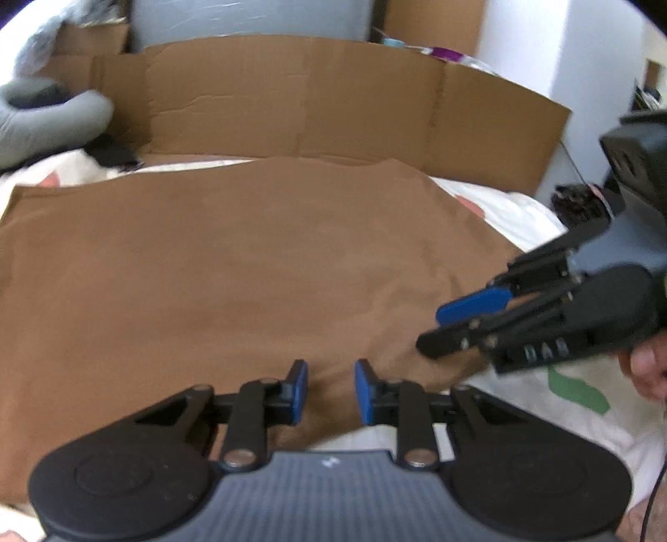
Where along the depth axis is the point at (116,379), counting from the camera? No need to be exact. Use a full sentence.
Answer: The point at (116,379) sits 140 mm from the camera.
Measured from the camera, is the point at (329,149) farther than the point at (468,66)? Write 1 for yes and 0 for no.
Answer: 1
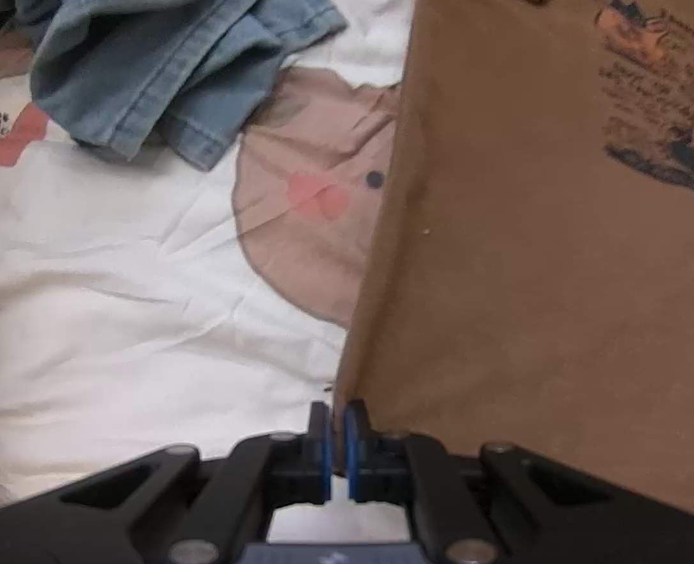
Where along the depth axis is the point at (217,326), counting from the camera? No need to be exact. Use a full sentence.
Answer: The point at (217,326) sits 234 mm from the camera.
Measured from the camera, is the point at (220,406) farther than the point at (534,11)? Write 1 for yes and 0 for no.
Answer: 0
